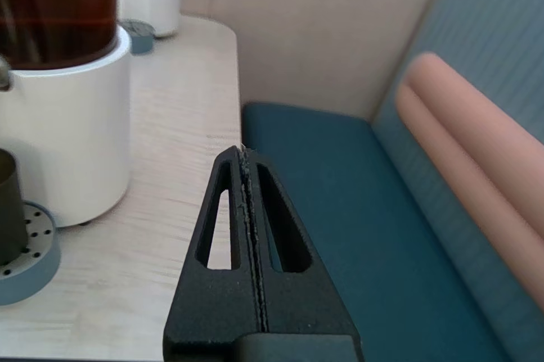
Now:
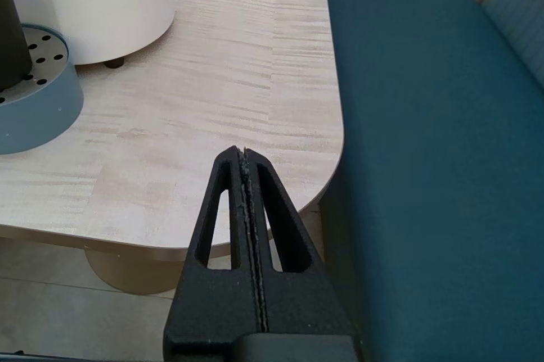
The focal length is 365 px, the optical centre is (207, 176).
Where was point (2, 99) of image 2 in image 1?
[9, 271]
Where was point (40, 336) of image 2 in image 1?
out of view
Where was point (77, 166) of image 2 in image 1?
[58, 313]
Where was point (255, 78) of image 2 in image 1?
[187, 233]
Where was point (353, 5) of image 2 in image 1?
[274, 125]
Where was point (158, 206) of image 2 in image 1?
[117, 344]
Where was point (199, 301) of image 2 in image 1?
on the gripper
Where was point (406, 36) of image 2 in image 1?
[314, 154]
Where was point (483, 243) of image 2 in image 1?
[370, 335]
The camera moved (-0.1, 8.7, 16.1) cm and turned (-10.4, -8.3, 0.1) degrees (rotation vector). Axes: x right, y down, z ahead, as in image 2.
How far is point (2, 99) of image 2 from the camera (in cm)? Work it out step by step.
Match in image 1: (9, 271)
Lens distortion: small
With the camera's turn undone = (9, 271) rotated by (10.4, 8.3, -0.1) degrees = (77, 199)
Shift in y = 199 - 99 = 100 px
Pixels from centre = 199 - 176 = 23 px
Depth = (focal length * move down - pixels from centre * move ahead) / shift = (365 * 8.7 - 23 * 16.1) / 100 = (3175.5 - 370.3) / 100 = 2805.2 / 100 = 28.1 cm
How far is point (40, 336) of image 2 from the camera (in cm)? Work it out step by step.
Match in image 1: out of view, so can't triangulate
Depth by eye ≈ 92.6 cm
